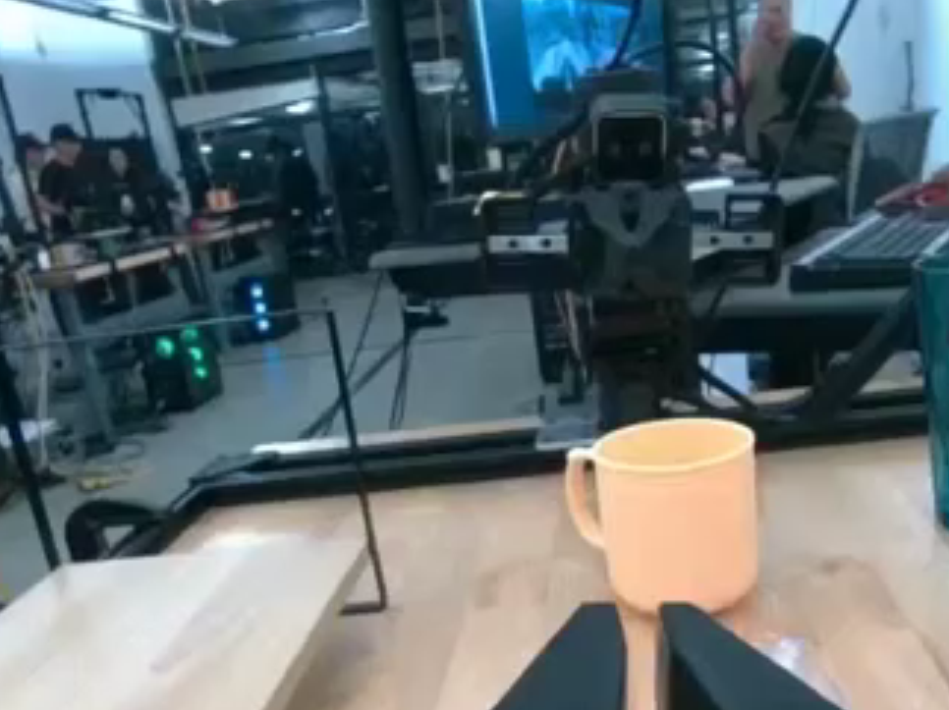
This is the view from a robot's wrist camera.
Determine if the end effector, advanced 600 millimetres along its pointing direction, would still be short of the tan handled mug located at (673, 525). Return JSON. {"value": false}
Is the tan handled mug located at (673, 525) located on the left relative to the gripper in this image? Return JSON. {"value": false}
